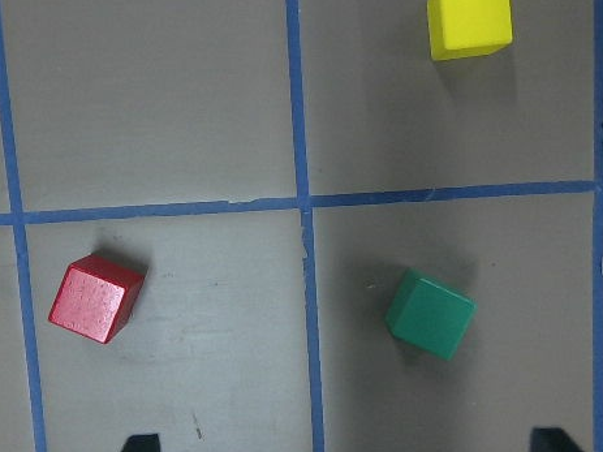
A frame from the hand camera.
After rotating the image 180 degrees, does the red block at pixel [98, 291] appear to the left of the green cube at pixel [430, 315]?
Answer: no
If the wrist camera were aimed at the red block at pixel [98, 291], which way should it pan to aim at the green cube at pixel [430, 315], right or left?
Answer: right
